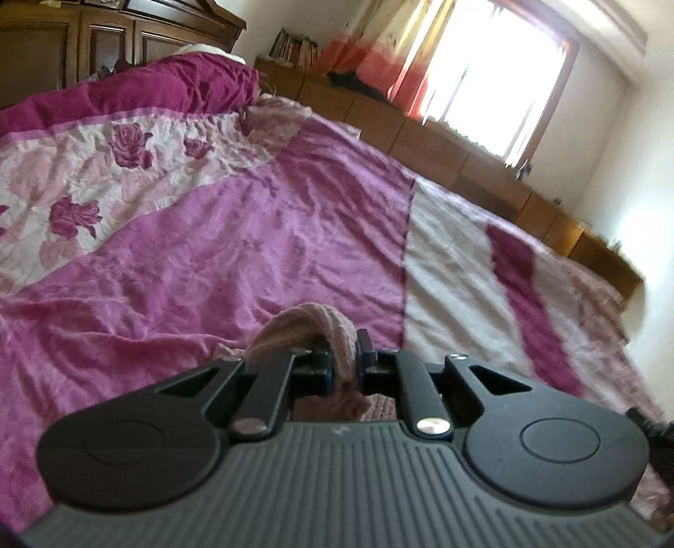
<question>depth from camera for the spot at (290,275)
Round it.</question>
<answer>0.45 m</answer>
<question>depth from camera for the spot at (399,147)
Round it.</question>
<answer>2.13 m</answer>
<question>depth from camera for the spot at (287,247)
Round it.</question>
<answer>0.51 m</answer>
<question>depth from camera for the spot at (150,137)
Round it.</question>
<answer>0.55 m</answer>
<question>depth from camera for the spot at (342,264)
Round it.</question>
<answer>0.54 m</answer>
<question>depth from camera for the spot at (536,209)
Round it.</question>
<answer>2.16 m</answer>
